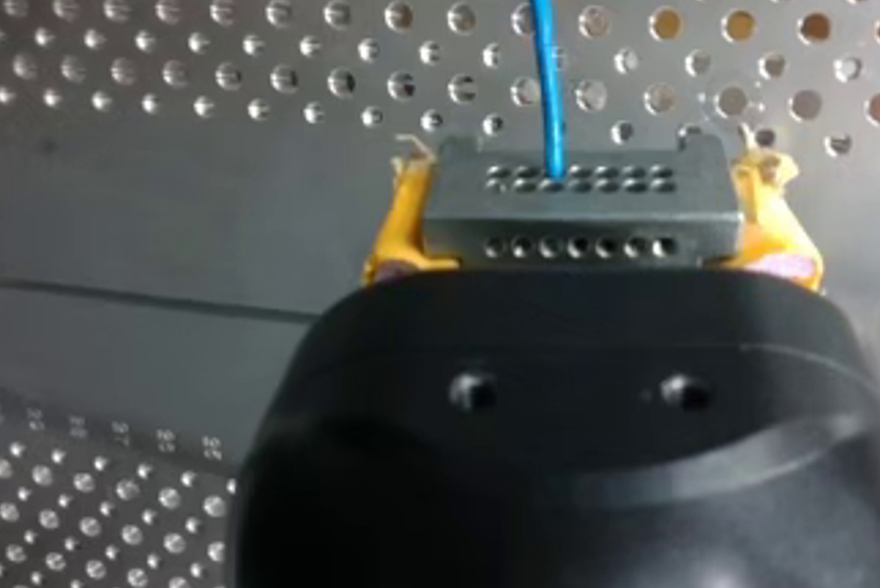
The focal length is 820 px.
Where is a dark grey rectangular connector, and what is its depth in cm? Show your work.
Pixel: (643, 206)
Edges: (427, 204), (738, 200)
Apparent span = sqrt((738 - 427)^2 + (204 - 200)^2) = 311 px
True span: about 4.7 cm
Depth = focal length * true span / apparent span = 820 * 4.7 / 311 = 12.4 cm
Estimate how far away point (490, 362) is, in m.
0.081
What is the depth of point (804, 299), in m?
0.091
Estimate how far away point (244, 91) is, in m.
0.267
